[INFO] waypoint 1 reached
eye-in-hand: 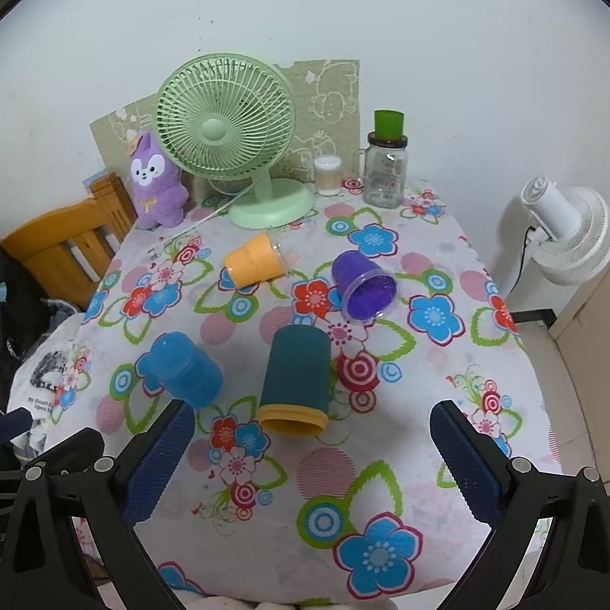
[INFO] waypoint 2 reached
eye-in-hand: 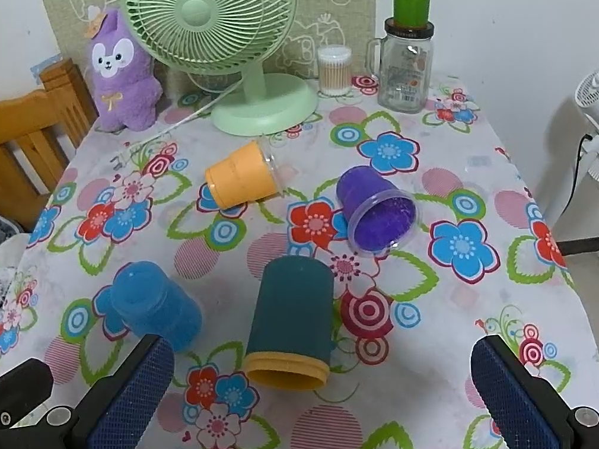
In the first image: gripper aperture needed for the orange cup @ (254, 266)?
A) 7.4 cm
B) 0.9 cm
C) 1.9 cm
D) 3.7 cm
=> A
